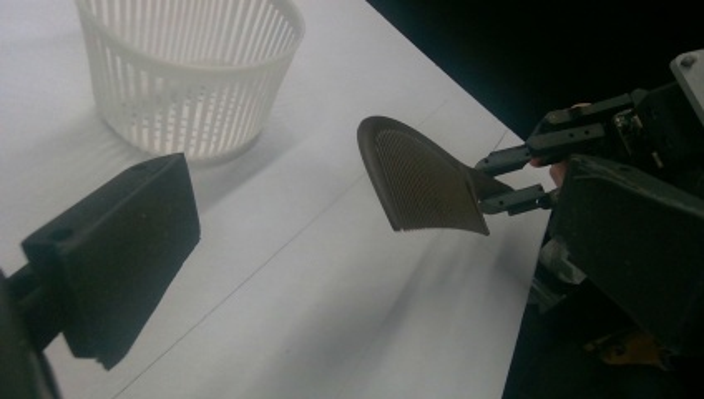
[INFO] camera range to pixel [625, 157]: 0.228 meters
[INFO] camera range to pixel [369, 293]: 0.275 meters
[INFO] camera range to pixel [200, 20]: 0.274 meters
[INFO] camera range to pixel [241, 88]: 0.222 meters
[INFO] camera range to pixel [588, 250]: 0.079 meters
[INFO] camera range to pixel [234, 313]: 0.222 meters
